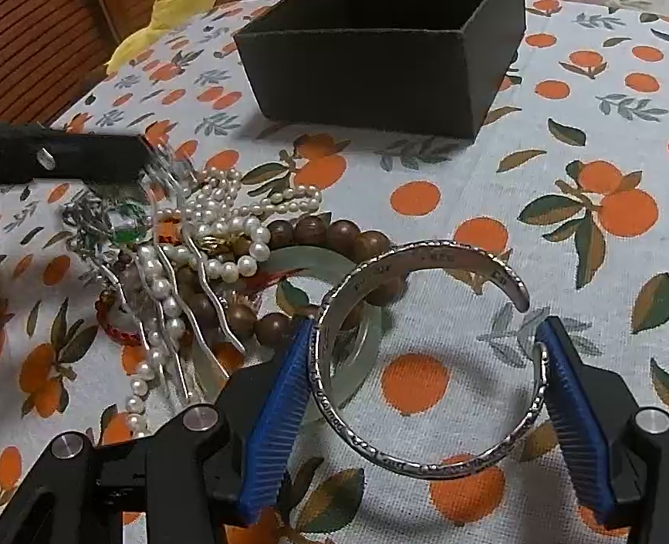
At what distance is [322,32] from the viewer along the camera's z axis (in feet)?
0.65

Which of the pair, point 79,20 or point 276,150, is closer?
point 276,150

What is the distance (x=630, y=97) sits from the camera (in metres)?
0.20

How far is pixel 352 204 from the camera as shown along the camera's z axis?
0.20 metres

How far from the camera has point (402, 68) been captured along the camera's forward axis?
19.2 centimetres

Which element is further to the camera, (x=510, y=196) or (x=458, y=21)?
(x=458, y=21)

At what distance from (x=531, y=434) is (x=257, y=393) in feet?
0.26

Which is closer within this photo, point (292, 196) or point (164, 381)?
point (164, 381)

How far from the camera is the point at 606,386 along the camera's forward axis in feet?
0.27

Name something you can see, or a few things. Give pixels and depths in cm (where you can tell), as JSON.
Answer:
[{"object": "yellow cushion", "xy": [174, 5], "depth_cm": 58.2}, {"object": "jade bangle", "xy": [321, 268]}, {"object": "silver cuff bracelet", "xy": [429, 360]}]

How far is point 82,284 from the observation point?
22.6cm

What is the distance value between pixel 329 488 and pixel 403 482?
2.2 centimetres

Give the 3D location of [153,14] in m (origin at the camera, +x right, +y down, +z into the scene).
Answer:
(-0.282, -0.356, 0.584)

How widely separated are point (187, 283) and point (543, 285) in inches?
4.95

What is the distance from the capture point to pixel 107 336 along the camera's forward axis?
197 mm

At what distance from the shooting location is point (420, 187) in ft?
0.65

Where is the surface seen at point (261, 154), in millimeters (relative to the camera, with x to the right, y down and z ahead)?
(-41, -62, 248)

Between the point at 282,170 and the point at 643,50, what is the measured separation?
22.7 cm
